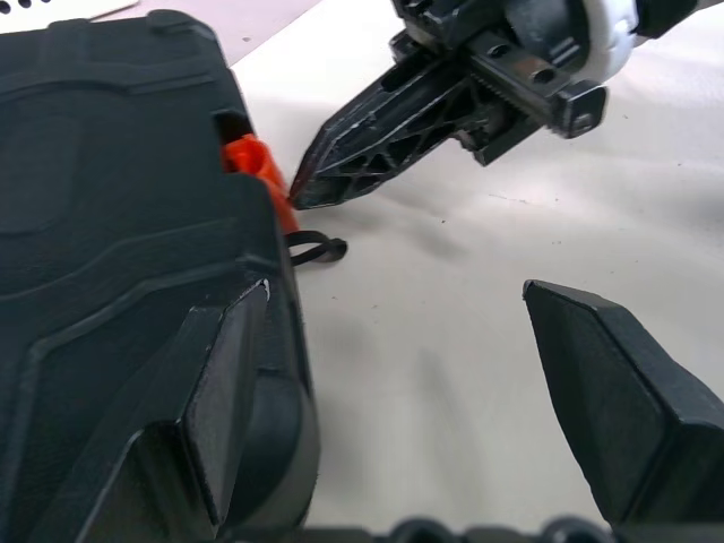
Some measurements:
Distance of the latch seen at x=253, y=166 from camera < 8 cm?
No.

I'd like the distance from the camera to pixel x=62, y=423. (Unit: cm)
Around 9.0 cm.

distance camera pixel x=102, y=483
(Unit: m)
Around 0.053 m.

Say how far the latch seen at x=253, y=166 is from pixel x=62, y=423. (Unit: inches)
Around 3.5 in.

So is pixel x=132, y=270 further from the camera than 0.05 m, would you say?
Yes.

